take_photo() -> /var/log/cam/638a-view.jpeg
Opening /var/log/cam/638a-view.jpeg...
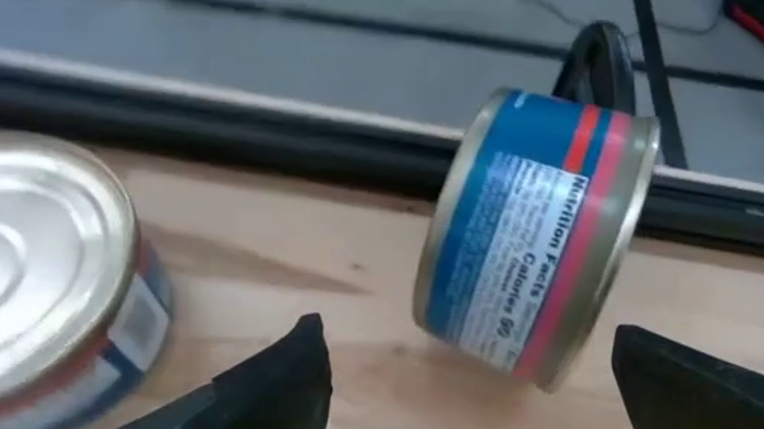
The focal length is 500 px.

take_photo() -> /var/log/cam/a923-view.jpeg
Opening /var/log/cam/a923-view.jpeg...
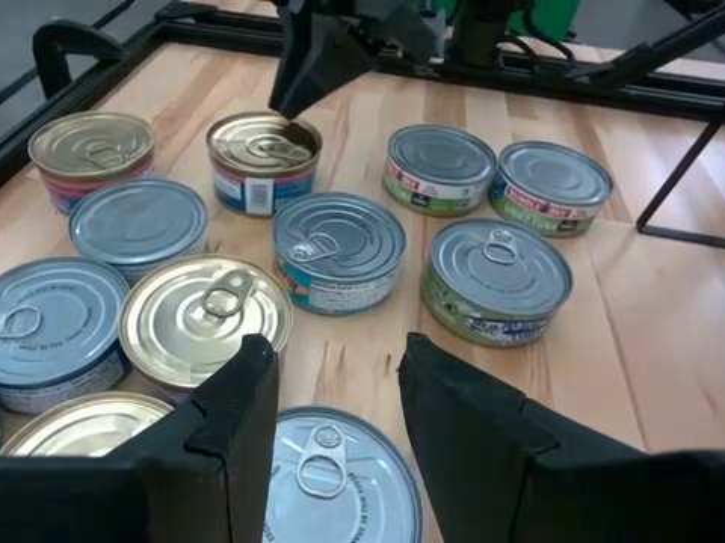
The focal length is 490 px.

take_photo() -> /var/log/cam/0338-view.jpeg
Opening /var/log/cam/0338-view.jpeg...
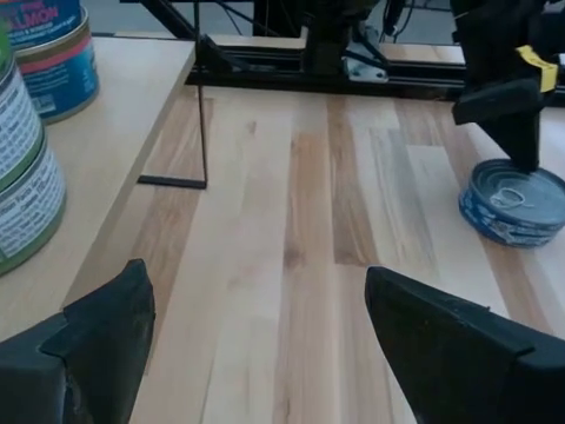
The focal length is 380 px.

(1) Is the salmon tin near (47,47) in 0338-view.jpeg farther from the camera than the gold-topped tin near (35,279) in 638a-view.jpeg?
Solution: yes
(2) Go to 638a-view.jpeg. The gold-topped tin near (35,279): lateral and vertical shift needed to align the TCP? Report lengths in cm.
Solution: 11.8 to the left; 0.4 up
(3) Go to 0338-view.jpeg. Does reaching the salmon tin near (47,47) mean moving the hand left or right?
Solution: left
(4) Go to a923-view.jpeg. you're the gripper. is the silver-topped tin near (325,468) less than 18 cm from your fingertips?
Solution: yes
